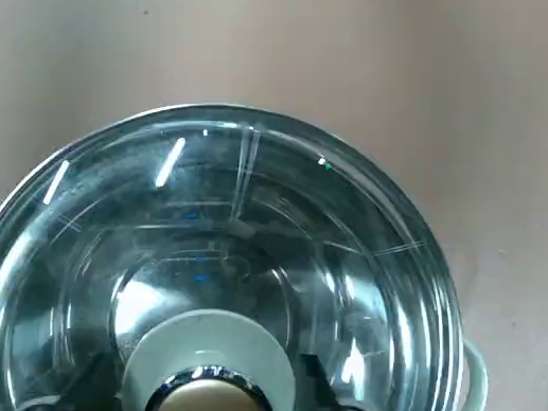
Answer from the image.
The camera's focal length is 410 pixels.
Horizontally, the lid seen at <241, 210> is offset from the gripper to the right.
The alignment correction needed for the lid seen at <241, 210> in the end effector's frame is 0.01 m to the right and 0.06 m up.
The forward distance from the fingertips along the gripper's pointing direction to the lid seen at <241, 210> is 0.06 m.
